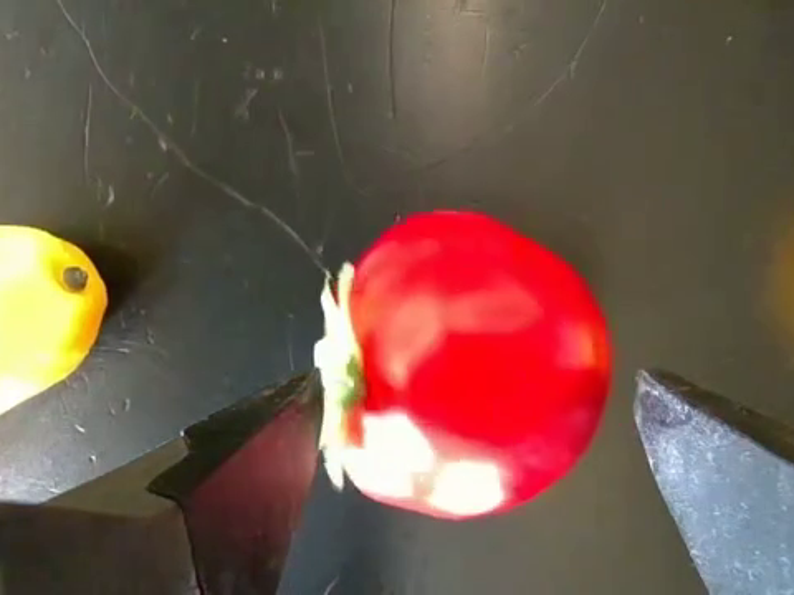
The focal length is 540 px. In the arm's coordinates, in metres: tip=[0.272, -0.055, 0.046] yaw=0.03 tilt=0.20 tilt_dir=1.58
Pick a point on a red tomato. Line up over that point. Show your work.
Red tomato: at (467, 364)
Going straight down, the gripper lands at: (486, 395)
Error right in the image ≈ -0.005 m
Error up in the image ≈ 0.007 m
Image right, in the arm's axes = (cos(yaw), sin(yaw)) = (cos(0.03), sin(0.03)) = (1.000, 0.030)
Image up, in the arm's axes = (-sin(yaw), cos(yaw)) = (-0.030, 1.000)
Move = error right × image right + error up × image up = -0.005 × (1.000, 0.030) + 0.007 × (-0.030, 1.000) = (-0.005, 0.007) m
Target = tip + move = (0.272, -0.055) + (-0.005, 0.007) = (0.267, -0.048) m
Length of the move = √((-0.005)² + 0.007²) = 0.009 m
Lined up to begin with (within 0.02 m)? 0.009 < 0.02, so yes
